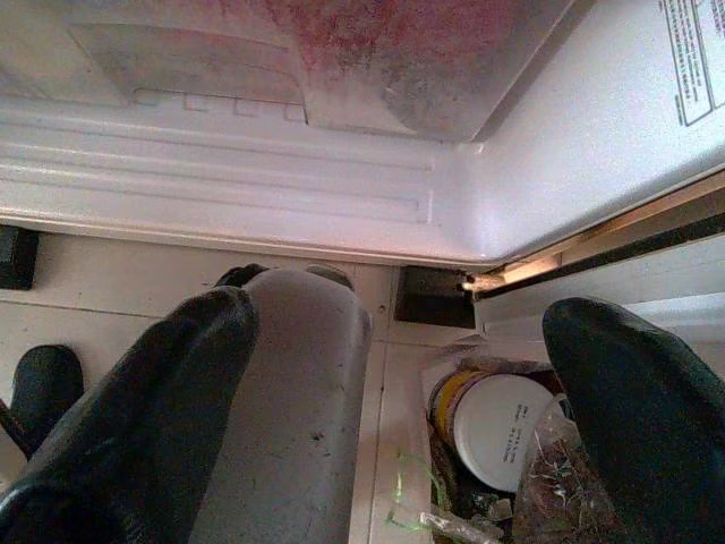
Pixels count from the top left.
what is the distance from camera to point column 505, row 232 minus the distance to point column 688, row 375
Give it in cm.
34.7 centimetres

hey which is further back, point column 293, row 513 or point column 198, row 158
point column 198, row 158

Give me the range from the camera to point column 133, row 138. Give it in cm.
44.5 centimetres

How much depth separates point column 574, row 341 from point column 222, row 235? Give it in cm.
35.8 centimetres

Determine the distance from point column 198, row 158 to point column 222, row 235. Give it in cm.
7.9 centimetres

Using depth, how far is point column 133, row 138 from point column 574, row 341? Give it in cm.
46.6 centimetres

